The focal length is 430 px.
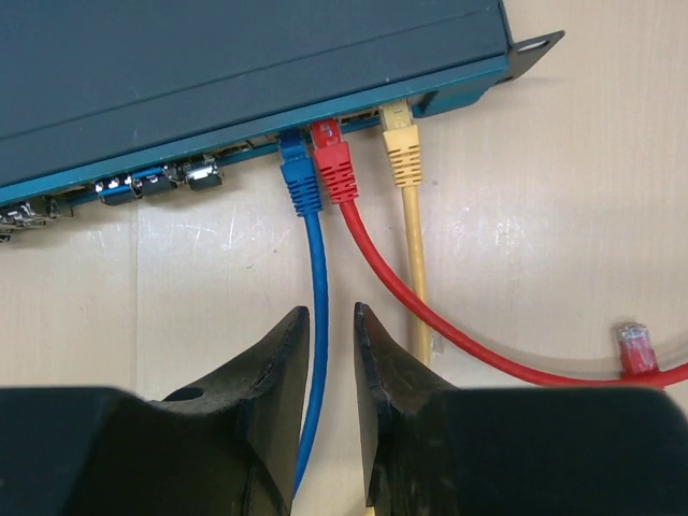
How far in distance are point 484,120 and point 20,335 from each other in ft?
0.75

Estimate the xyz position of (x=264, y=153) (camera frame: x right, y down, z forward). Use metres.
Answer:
(-0.036, -0.047, 0.186)

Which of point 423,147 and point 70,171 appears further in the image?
point 423,147

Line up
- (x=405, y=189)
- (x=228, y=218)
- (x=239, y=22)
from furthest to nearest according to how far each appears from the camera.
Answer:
(x=228, y=218), (x=405, y=189), (x=239, y=22)

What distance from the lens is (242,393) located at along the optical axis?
76mm

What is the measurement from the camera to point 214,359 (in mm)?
191

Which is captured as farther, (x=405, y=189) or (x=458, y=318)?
(x=458, y=318)

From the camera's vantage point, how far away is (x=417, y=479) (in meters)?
0.05

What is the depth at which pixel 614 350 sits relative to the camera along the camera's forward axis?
192 mm

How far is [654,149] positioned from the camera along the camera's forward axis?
19.0 cm

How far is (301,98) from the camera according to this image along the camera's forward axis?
14.7cm

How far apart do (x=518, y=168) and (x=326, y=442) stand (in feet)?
0.50

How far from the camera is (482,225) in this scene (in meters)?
0.19

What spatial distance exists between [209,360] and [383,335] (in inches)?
4.33

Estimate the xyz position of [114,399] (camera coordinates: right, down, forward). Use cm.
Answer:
(-2.0, 1.2, 3.7)

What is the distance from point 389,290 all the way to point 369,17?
10.1cm

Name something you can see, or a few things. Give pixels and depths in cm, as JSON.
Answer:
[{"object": "switch", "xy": [215, 65], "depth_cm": 14.5}]

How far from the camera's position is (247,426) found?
68 millimetres
